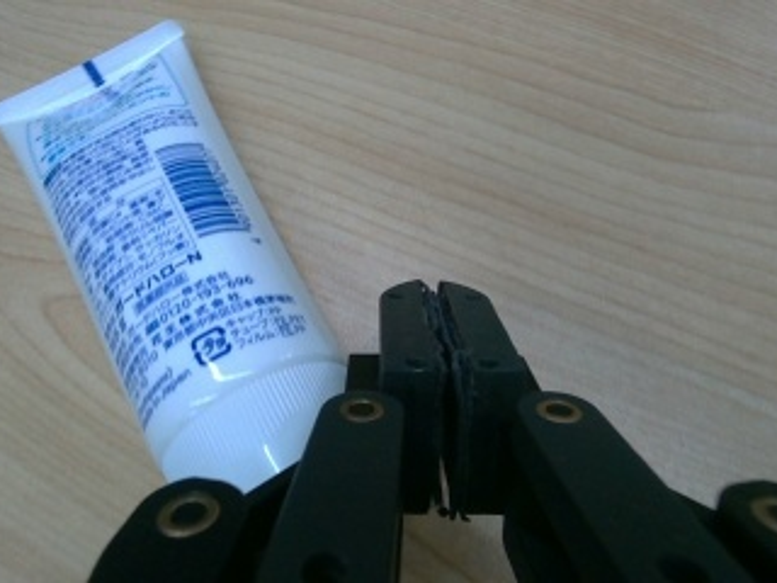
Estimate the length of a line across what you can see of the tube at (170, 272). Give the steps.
Actual size ≈ 4.9 cm
Edges: (90, 312), (271, 224)
Size in the image = √((271 − 90)² + (312 − 224)²) = 201 px
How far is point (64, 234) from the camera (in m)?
0.14
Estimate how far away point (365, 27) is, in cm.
16.8
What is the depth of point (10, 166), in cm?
15.7
